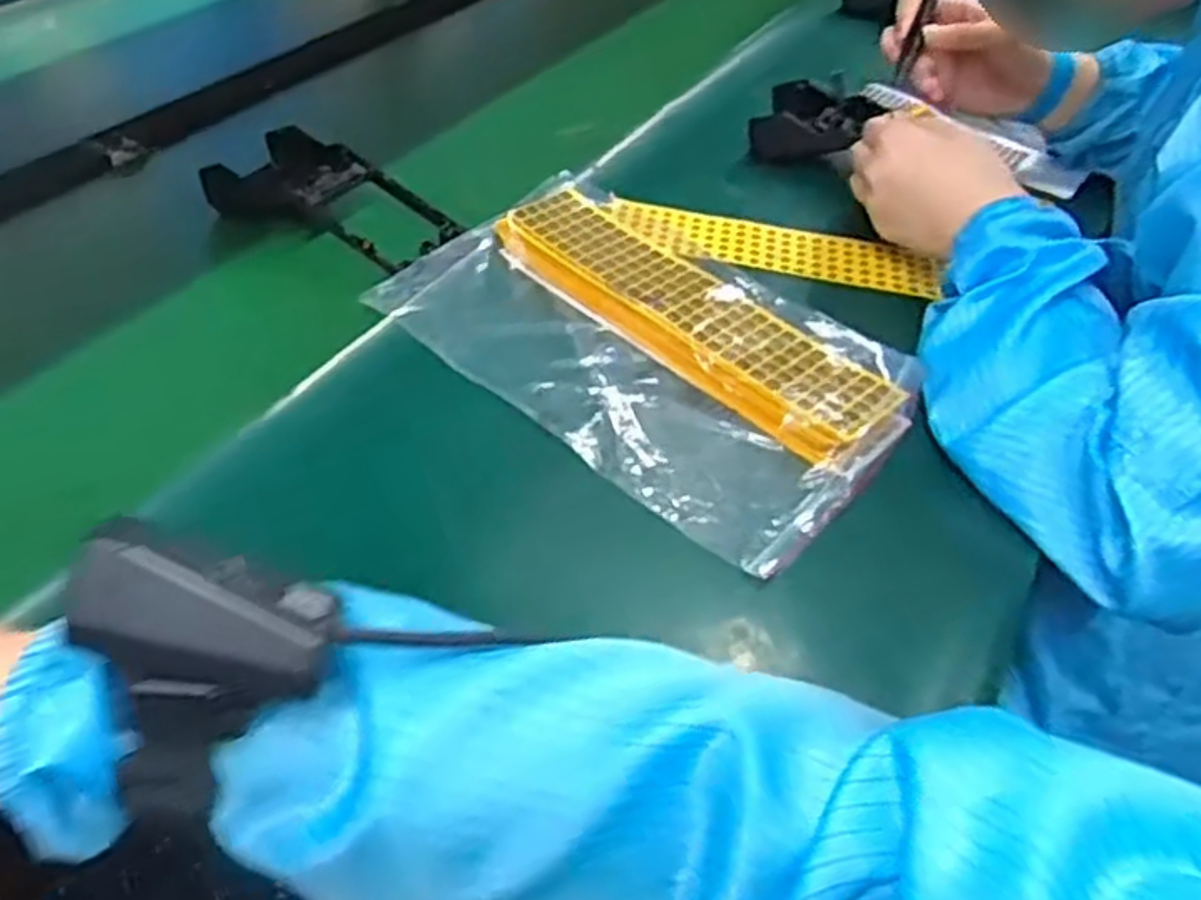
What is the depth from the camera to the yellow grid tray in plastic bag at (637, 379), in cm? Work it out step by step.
Opposite edges: (453, 240), (842, 511)
Actual span across the line of sight ~ 26.9 cm
Apparent span = sqrt((842 - 453)**2 + (511 - 240)**2) = 474 px
Focal length ~ 1030 px
Distance from the camera = focal length * actual span / apparent span = 1030 * 26.9 / 474 = 58.5 cm
